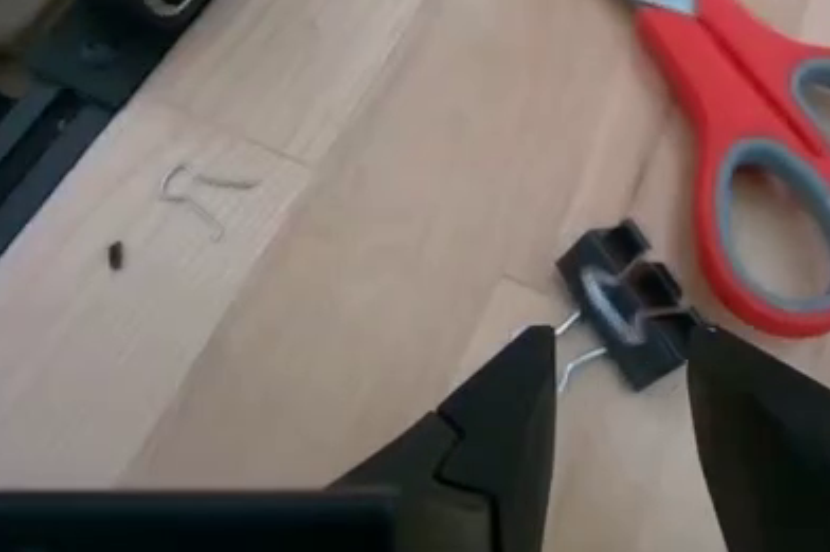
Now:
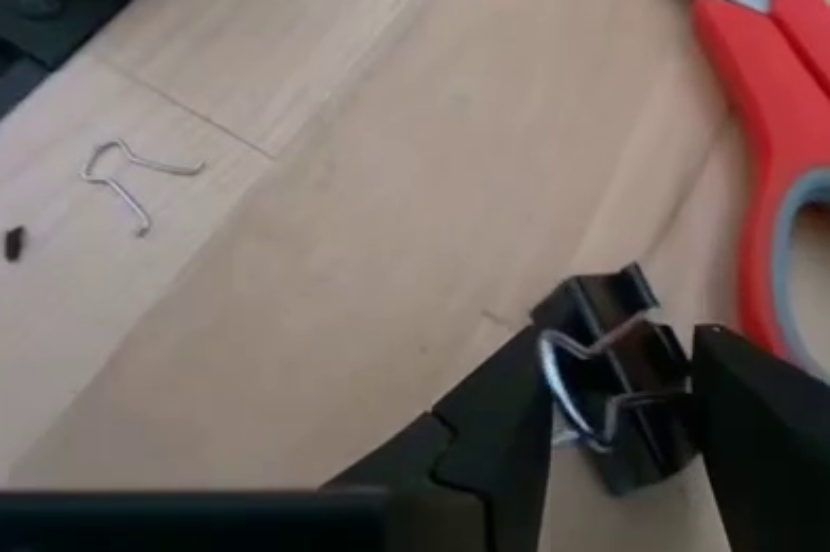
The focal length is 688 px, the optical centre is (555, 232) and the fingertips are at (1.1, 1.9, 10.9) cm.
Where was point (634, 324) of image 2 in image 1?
[636, 264]
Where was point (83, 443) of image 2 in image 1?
[194, 425]
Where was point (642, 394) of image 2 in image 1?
[651, 310]
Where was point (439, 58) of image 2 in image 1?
[436, 76]
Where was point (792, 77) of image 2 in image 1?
[720, 67]
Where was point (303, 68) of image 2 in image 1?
[326, 93]
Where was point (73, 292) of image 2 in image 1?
[170, 292]
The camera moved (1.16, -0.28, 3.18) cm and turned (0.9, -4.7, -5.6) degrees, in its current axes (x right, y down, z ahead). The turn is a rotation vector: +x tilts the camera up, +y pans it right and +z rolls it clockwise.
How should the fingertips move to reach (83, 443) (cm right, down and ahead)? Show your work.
Same point in image 1: (194, 425)
Lens distortion: small
Without the rotation = (194, 425) rotated by (-0.9, 4.7, 5.6) degrees = (245, 397)
Parallax in x = 245 - 83 = 162 px
Pixels from centre = 245 - 555 = -310 px
Depth = (focal length * move right - pixels from centre * move ahead) / parallax = (688 * 1.16 - (-310) * 3.18) / 162 = (798.08 - (-985.8)) / 162 = 1783.88 / 162 = 11.0 cm
Right of the camera = (x - centre x) * depth / focal length = (83 - 555) * 11.0 / 688 = -7.5 cm
Down from the camera = (y - centre y) * depth / focal length = (443 - 232) * 11.0 / 688 = 3.4 cm
From the fingertips = (right, down, depth) - fingertips = (-7.5, 3.4, 11.0) - (1.1, 1.9, 10.9) = (-8.6, 1.5, 0.1) cm
Between the fingers? no
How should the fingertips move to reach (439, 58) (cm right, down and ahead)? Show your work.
Same point in image 1: (436, 76)
Lens distortion: small
Without the rotation = (436, 76) rotated by (-0.9, 4.7, 5.6) degrees = (509, 81)
Parallax in x = 509 - 439 = 70 px
Pixels from centre = 509 - 555 = -46 px
Depth = (focal length * move right - pixels from centre * move ahead) / parallax = (688 * 1.16 - (-46) * 3.18) / 70 = (798.08 - (-146.28)) / 70 = 944.36 / 70 = 13.5 cm
Right of the camera = (x - centre x) * depth / focal length = (439 - 555) * 13.5 / 688 = -2.3 cm
Down from the camera = (y - centre y) * depth / focal length = (58 - 232) * 13.5 / 688 = -3.4 cm
From the fingertips = (right, down, depth) - fingertips = (-2.3, -3.4, 13.5) - (1.1, 1.9, 10.9) = (-3.4, -5.3, 2.6) cm
Between the fingers? no
